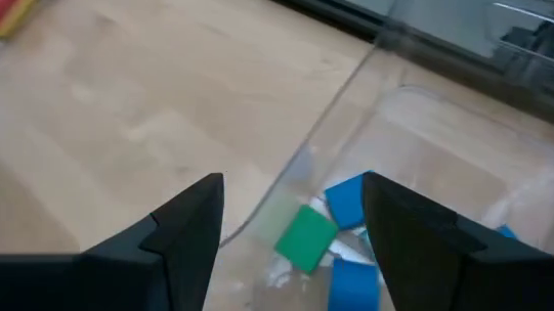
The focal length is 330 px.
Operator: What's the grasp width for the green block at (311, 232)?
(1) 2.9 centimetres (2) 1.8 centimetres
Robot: (1)
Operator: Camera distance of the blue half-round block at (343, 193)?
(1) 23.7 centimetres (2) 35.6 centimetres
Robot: (1)
